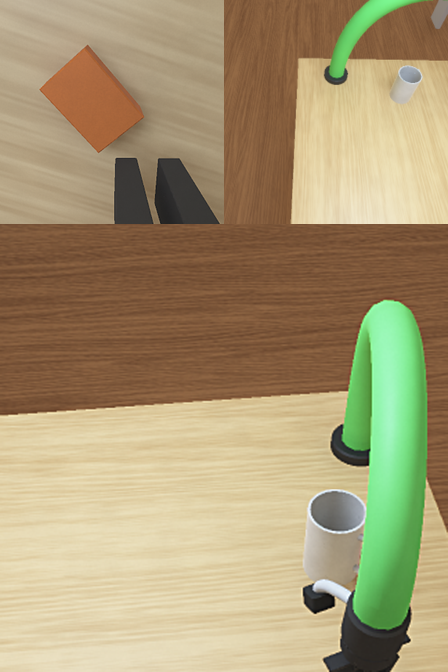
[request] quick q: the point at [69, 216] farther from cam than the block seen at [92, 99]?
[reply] yes
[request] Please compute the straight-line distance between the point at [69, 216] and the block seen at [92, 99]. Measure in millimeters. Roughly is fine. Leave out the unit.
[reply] 73
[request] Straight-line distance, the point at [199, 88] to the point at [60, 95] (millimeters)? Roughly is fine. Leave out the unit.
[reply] 64
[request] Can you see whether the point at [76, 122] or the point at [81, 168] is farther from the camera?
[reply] point at [81, 168]
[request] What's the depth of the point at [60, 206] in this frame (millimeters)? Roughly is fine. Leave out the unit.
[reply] 164
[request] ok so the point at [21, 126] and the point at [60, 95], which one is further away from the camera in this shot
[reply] point at [21, 126]
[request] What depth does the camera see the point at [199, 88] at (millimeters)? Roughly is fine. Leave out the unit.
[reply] 148
